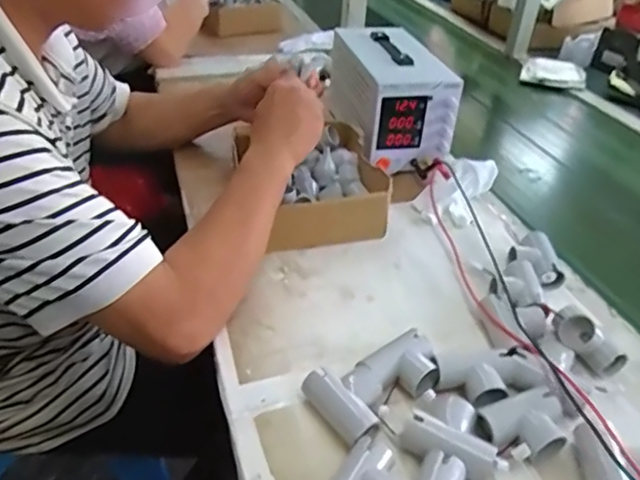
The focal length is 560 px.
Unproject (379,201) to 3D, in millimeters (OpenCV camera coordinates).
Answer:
(74, -48, 695)

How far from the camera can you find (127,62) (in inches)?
49.24

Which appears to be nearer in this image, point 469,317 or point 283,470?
point 283,470

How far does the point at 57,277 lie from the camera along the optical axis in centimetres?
48.9

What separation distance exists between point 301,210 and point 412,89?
0.252m

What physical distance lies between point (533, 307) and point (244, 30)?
1.130 metres

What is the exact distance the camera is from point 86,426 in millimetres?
722

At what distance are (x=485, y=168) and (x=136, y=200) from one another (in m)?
1.117

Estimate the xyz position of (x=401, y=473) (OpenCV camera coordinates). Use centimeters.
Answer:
(6.7, 19.1, 45.7)

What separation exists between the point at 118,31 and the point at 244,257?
2.598 feet

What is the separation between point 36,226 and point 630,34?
1339mm

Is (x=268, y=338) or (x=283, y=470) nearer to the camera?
(x=283, y=470)

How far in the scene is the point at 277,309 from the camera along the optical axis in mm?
620

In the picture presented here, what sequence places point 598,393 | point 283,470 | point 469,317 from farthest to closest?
point 469,317, point 598,393, point 283,470

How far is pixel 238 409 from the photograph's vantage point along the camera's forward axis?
0.511 metres

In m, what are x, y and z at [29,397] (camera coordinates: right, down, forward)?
(-0.361, 0.196, 0.693)

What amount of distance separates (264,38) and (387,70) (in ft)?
2.391

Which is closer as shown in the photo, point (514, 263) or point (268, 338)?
point (268, 338)

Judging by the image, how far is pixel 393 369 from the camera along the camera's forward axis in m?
0.521

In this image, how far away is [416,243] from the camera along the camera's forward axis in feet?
2.333

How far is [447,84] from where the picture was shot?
78.5cm

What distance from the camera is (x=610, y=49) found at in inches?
52.42

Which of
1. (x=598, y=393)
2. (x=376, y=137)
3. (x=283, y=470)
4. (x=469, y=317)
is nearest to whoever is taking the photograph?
(x=283, y=470)
